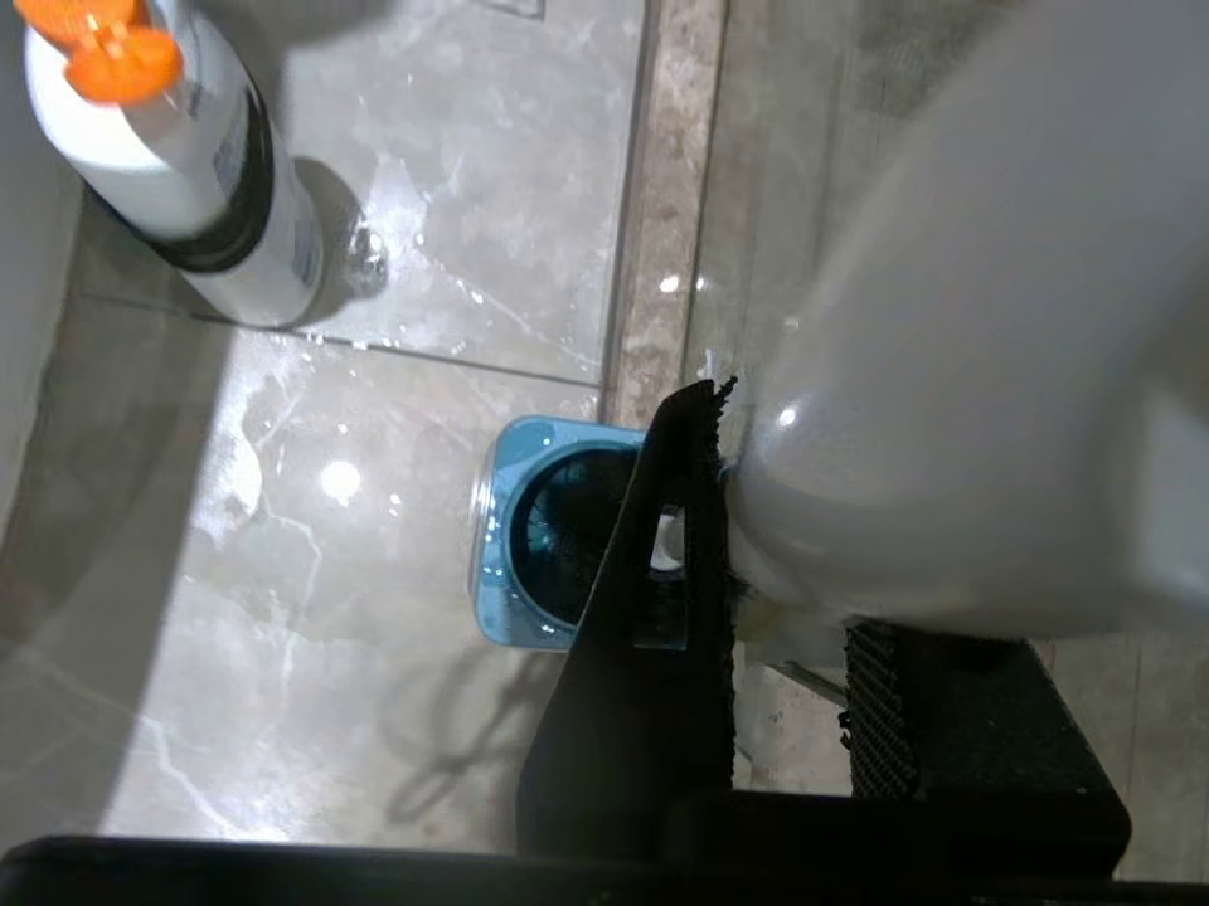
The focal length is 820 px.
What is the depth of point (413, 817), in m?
0.50
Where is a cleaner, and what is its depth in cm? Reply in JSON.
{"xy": [146, 98], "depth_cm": 22.4}
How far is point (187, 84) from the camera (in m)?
0.24
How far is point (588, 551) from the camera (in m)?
0.36
